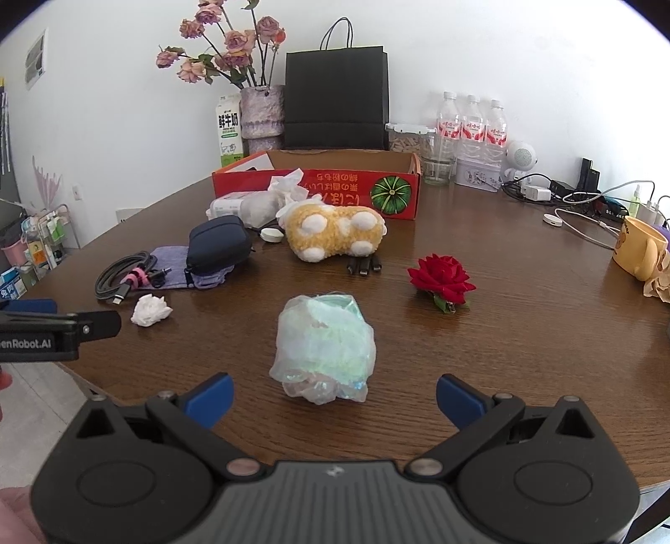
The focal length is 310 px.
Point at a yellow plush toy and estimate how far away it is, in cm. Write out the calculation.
Location: (322, 231)
Edges: (285, 232), (384, 220)
Size in the image = √((384 - 285)² + (232 - 220)²) = 100 px
Physical size ≈ 10.5 cm
Distance = focal length × physical size / size in the image = 310 × 10.5 / 100 = 32.5 cm
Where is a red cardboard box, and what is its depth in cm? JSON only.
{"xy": [380, 180], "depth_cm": 41.5}
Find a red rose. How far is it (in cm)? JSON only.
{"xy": [443, 276], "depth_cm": 25.5}
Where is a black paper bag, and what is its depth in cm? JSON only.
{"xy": [336, 93], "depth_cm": 62.5}
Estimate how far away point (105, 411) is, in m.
0.065
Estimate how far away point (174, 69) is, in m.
0.749
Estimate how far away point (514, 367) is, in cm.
20.6
